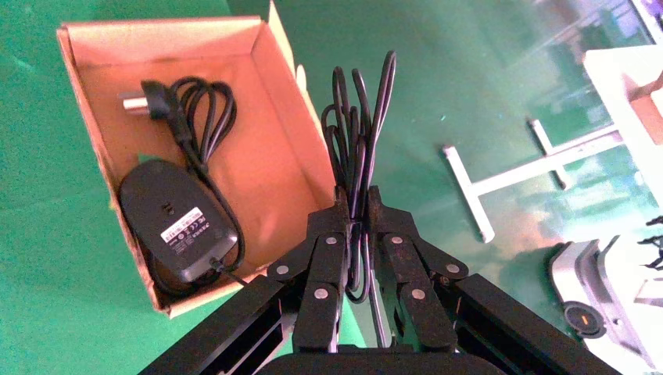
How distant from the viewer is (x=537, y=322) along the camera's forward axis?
0.080m

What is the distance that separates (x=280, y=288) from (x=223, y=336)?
0.020 meters

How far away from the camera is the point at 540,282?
1669 mm

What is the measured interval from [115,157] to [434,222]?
51.28 inches

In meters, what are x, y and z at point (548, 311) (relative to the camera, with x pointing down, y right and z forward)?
(0.581, 1.039, 1.635)

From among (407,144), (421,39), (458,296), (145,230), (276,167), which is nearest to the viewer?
(458,296)

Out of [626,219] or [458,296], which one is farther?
[626,219]

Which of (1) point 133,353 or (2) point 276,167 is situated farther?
(2) point 276,167

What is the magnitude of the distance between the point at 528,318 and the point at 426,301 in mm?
24

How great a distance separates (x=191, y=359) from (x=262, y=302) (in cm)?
2.1

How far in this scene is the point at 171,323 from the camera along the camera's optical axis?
0.286m

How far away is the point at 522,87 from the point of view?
213.7 centimetres

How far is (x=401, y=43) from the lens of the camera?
1677 millimetres

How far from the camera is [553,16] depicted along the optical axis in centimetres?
272.7

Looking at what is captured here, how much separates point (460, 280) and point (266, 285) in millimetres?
54

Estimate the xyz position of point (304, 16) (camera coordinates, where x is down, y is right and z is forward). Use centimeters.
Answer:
(-72.7, -12.2, 141.3)

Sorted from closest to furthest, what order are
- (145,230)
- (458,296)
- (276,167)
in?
1. (458,296)
2. (145,230)
3. (276,167)

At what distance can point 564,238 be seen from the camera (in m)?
1.897

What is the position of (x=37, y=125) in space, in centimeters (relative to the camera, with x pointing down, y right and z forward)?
(-5.5, -24.9, 28.3)

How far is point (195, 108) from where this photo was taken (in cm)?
35.0

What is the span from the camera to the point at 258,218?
355 millimetres

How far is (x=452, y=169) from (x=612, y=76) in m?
0.690

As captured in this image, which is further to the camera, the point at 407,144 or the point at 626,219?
the point at 626,219
